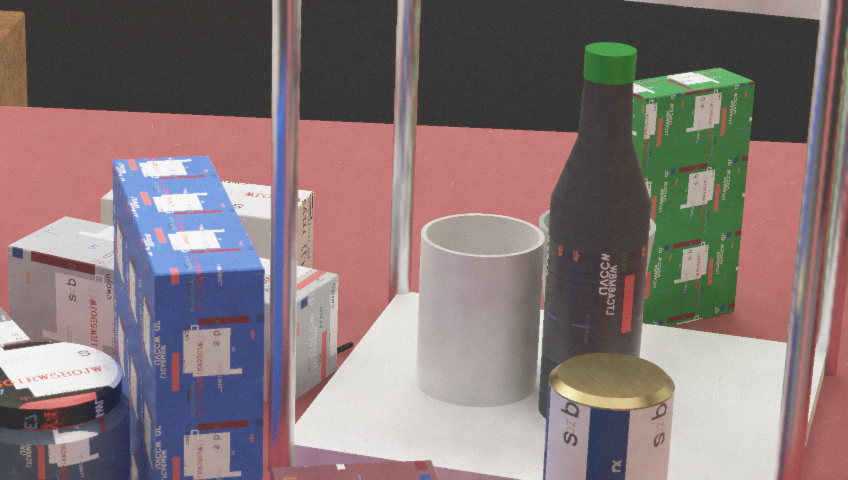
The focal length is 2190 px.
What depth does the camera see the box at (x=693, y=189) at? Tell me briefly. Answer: Maybe 4.9 feet.
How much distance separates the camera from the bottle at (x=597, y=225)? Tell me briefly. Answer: I'd say 4.2 feet.
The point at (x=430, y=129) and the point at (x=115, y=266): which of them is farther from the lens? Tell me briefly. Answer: It would be the point at (x=430, y=129).
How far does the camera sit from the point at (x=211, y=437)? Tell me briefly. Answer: 3.6 feet.
